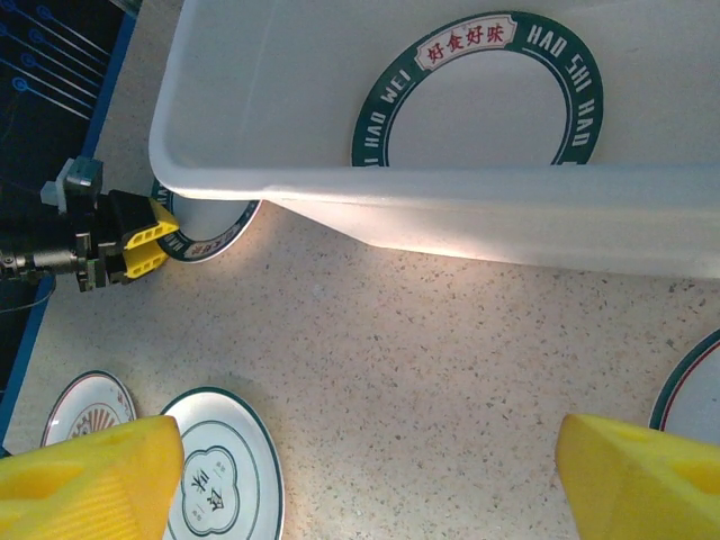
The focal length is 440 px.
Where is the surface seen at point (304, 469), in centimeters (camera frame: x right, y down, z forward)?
(-4.5, 15.5, 34.8)

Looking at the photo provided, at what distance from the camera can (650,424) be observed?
9.01 inches

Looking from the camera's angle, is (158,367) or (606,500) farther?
(158,367)

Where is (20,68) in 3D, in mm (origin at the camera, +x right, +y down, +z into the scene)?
(-465, -282, 595)

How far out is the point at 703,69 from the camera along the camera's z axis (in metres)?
0.267

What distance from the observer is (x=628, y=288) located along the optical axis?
0.263m

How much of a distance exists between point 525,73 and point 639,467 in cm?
30.9

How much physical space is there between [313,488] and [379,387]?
0.096 m

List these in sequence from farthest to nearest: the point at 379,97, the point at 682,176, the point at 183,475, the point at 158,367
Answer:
the point at 158,367 > the point at 183,475 > the point at 379,97 > the point at 682,176

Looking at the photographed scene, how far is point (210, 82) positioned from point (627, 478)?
0.266 m

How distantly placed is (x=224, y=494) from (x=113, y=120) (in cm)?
54.1

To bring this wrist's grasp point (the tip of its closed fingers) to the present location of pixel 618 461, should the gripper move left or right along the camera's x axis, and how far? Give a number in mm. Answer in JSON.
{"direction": "right", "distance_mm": 41}

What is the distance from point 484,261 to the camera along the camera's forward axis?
12.26 inches

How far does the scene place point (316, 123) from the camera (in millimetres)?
329

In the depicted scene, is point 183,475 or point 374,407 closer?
point 374,407

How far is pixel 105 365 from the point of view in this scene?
0.510 meters

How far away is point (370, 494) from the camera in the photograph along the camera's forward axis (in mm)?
316

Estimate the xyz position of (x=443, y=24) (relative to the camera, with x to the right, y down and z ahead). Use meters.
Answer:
(0.066, -0.201, 0.351)

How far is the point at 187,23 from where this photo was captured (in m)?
0.241

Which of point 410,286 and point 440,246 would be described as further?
point 410,286

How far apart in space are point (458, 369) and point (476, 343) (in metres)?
0.022

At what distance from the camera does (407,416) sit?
31.5 centimetres

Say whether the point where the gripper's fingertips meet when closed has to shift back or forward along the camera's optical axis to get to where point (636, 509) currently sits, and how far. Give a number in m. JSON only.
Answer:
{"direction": "back", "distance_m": 0.025}

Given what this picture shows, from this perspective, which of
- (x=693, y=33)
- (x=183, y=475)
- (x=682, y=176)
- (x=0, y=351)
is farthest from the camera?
(x=0, y=351)

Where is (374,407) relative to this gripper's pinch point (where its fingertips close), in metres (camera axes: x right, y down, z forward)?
(0.008, 0.065, 0.236)

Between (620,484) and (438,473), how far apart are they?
0.805 feet

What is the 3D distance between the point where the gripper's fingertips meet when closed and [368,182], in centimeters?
9.2
